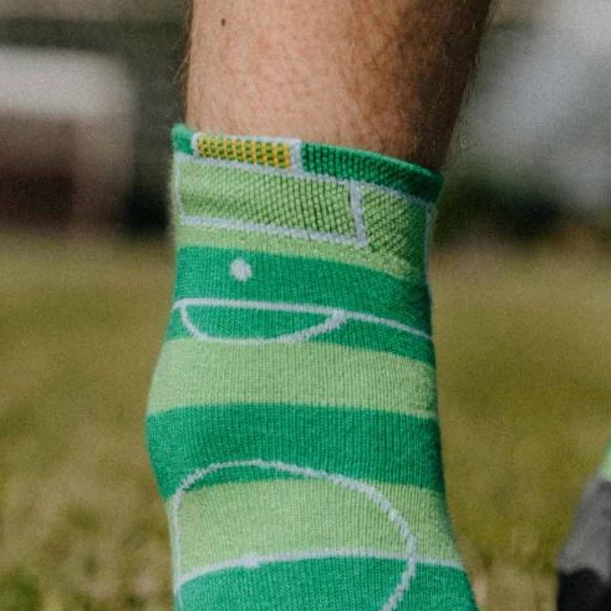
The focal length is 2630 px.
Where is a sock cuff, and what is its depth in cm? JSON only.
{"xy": [309, 161], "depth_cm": 77.8}
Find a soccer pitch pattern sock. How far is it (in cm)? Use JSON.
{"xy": [325, 564], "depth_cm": 78.3}
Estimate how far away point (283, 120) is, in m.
0.777
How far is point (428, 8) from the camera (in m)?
0.769
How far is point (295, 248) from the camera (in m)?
0.791
